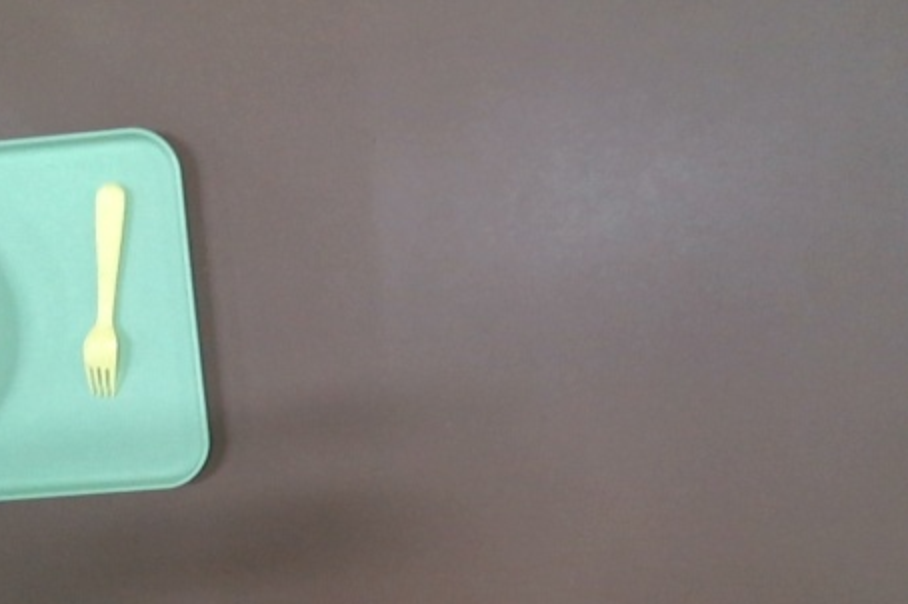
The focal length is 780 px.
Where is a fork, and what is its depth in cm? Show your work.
Pixel: (111, 199)
Endpoints: (99, 395), (109, 185)
Size in pixels = sqrt((109 - 99)**2 + (395 - 185)**2) = 210 px
True size ~ 15.6 cm
Depth = focal length * true size / size in pixels = 780 * 15.6 / 210 = 57.9 cm
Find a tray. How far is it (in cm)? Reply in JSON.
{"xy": [9, 207], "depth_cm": 57.1}
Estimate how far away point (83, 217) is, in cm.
57.0
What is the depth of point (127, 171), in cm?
56.6
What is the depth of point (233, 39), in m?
0.559
